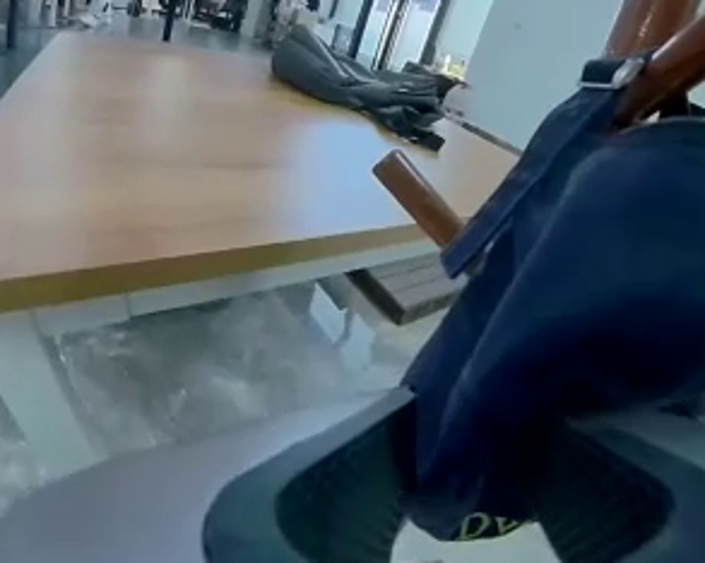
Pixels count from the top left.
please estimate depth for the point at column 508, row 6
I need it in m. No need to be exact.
2.4 metres.

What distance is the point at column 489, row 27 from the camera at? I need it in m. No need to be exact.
2.7 metres.

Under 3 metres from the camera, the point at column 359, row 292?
Yep.

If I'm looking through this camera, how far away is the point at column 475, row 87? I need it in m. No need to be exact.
3.0 metres.

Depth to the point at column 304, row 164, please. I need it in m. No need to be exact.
0.4 metres.

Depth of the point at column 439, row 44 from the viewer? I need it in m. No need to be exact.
3.6 metres.

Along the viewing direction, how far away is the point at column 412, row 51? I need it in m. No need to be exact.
3.9 metres.

